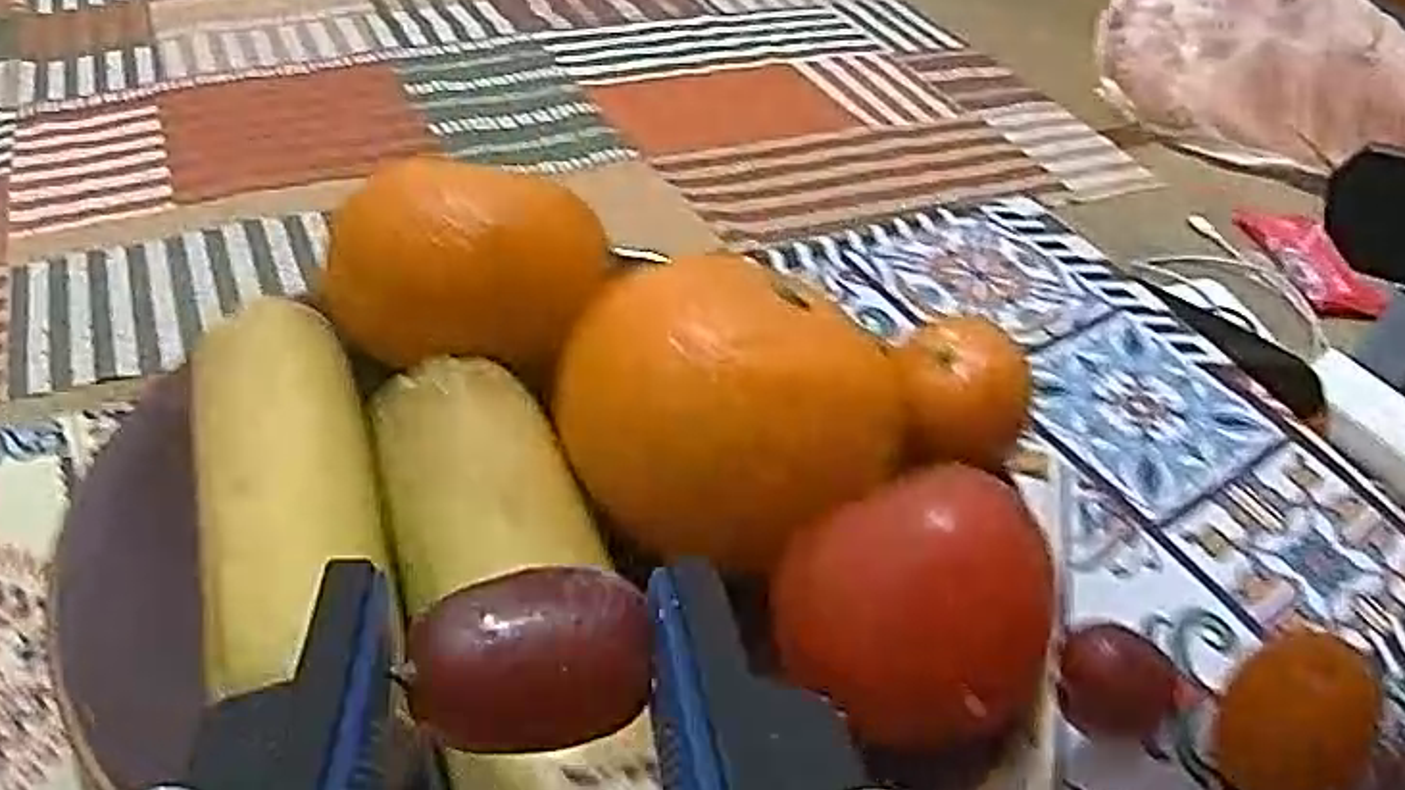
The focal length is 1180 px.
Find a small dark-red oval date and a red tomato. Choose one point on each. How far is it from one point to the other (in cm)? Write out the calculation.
Small dark-red oval date: pixel (531, 683), depth ≈ 11.0 cm
Red tomato: pixel (915, 606), depth ≈ 17.1 cm
Difference across the image ≈ 6.0 cm
Depth difference = 17.1 − 11.0 = 6.1 cm
Straight-line distance = √(difference across the image² + depth difference²) = √(6.0² + 6.1²) = 8.6 cm
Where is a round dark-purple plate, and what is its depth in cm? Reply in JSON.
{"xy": [123, 654], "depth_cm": 20.2}
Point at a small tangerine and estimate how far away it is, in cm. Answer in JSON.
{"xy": [969, 389], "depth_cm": 22.6}
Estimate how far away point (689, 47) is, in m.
0.944
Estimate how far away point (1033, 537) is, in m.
0.179
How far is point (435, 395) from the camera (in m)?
0.230
